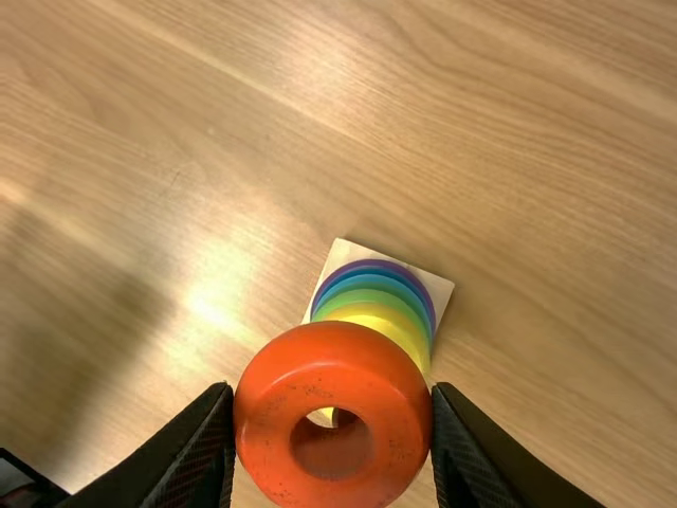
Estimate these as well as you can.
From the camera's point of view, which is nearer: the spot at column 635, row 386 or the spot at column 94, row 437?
spot at column 635, row 386
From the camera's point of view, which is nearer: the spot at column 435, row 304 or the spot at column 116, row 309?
spot at column 435, row 304
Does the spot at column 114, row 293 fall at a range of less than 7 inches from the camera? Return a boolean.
False
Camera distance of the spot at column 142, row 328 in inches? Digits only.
12.2
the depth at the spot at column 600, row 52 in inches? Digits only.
10.7
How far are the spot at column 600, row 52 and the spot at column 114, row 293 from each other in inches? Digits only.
15.2
